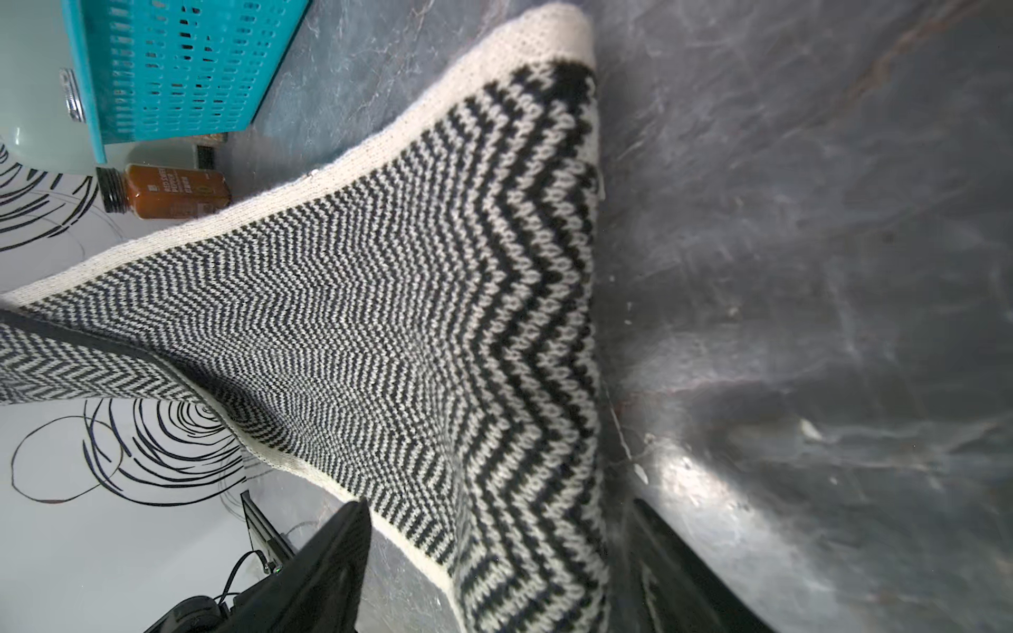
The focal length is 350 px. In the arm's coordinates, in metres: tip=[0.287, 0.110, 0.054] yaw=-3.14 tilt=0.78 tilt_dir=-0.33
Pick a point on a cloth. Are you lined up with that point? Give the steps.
Cloth: pixel (367, 315)
Going straight down, the gripper lands at: (592, 438)
Error right in the picture ≈ -0.118 m
Error up in the picture ≈ 0.028 m
Picture right, in the arm's axes = (cos(yaw), sin(yaw)) = (cos(-3.14), sin(-3.14)) = (-1.000, -0.002)
Picture up, in the arm's axes = (-sin(yaw), cos(yaw)) = (0.002, -1.000)
Move = error right · picture right + error up · picture up = -0.118 · (-1.000, -0.002) + 0.028 · (0.002, -1.000) = (0.118, -0.028) m
New position = tip + move = (0.287, 0.110) + (0.118, -0.028) = (0.405, 0.082) m
Length of the move = √(0.118² + (-0.028)²) = 0.121 m
Lined up (within 0.02 m)? 0.121 ≥ 0.02, so no
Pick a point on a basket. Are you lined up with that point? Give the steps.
Basket: pixel (174, 64)
Going straight down, the gripper lands at: (592, 438)
Error right in the picture ≈ -0.264 m
Error up in the picture ≈ 0.162 m
Picture right, in the arm's axes = (cos(yaw), sin(yaw)) = (cos(-3.14), sin(-3.14)) = (-1.000, -0.002)
Picture up, in the arm's axes = (-sin(yaw), cos(yaw)) = (0.002, -1.000)
Move = error right · picture right + error up · picture up = -0.264 · (-1.000, -0.002) + 0.162 · (0.002, -1.000) = (0.264, -0.161) m
New position = tip + move = (0.287, 0.110) + (0.264, -0.161) = (0.551, -0.051) m
Length of the move = √(0.264² + (-0.161)²) = 0.309 m
Lined up (within 0.02 m)? 0.309 ≥ 0.02, so no
